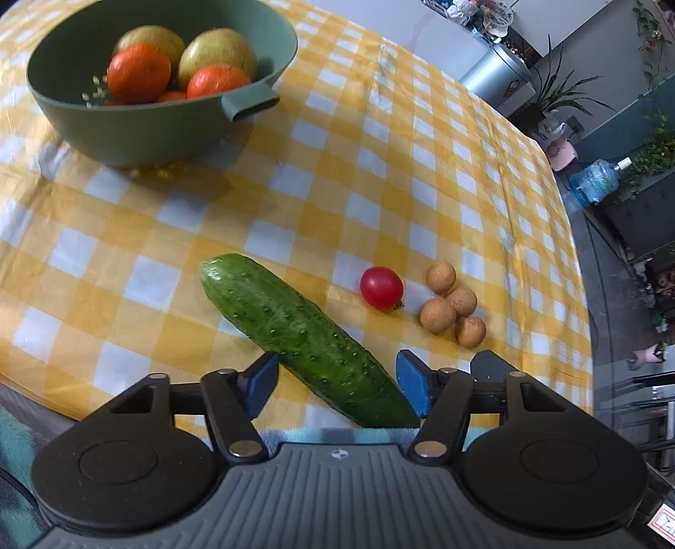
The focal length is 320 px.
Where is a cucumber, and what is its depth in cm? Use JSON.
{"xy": [284, 323], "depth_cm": 14.7}
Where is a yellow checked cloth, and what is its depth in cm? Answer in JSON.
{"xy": [376, 161], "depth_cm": 28.0}
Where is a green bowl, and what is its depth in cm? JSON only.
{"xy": [153, 134], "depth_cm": 13.3}
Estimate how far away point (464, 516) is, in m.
0.039
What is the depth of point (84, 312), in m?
0.140
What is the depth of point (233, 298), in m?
0.144
